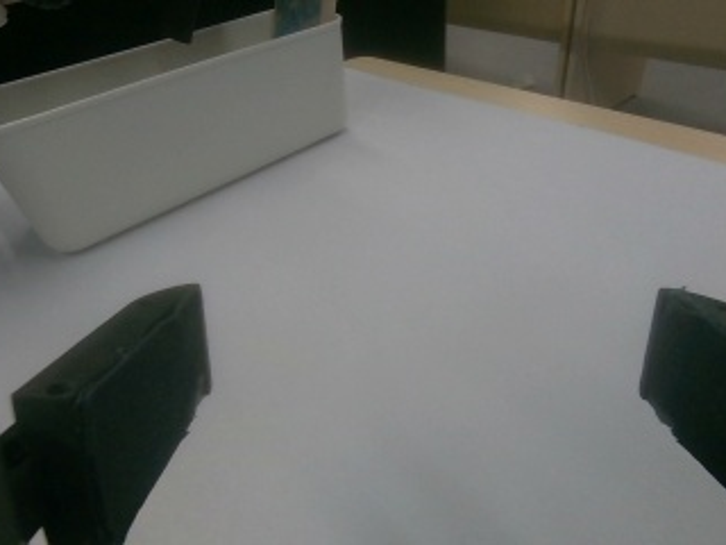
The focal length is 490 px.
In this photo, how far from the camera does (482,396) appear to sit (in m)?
0.221

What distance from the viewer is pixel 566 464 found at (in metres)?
0.191

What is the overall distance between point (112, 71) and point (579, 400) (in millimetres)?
406

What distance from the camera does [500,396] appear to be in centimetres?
21.9

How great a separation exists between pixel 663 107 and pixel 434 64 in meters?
1.154

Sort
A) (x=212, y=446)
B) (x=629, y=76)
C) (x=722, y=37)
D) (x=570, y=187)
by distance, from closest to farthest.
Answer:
(x=212, y=446) → (x=570, y=187) → (x=722, y=37) → (x=629, y=76)

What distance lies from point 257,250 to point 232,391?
11.3 cm

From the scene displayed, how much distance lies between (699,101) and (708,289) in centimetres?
222.0

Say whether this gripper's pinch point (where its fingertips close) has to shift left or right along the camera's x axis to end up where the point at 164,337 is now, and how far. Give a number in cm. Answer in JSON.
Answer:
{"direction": "left", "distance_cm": 4.2}

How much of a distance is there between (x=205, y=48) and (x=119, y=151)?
155 mm

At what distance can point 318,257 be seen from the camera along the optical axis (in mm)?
313

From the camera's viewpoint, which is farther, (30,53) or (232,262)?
(30,53)

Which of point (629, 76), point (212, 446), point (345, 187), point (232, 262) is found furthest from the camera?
point (629, 76)

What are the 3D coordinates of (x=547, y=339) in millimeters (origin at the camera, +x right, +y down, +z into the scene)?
(91, 33, 240)

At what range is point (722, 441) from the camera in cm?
7.6

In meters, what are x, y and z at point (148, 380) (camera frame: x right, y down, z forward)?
(-0.030, 0.015, 0.070)

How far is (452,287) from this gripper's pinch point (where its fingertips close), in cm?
17.1

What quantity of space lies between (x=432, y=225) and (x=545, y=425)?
15.7cm

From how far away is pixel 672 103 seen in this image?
199.2cm

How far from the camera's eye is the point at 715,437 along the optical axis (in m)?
0.077

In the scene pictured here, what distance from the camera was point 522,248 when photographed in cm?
29.7

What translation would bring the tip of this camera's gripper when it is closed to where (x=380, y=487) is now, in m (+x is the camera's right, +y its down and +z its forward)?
(-0.005, 0.078, 0.082)

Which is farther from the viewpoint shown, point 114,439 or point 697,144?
point 697,144

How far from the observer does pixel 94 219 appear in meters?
0.339

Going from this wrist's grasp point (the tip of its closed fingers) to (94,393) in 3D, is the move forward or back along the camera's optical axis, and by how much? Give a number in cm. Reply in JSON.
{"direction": "back", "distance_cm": 5.3}

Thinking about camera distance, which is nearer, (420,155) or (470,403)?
(470,403)

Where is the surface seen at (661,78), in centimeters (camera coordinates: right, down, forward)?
(130.7, -85.0, 210.5)
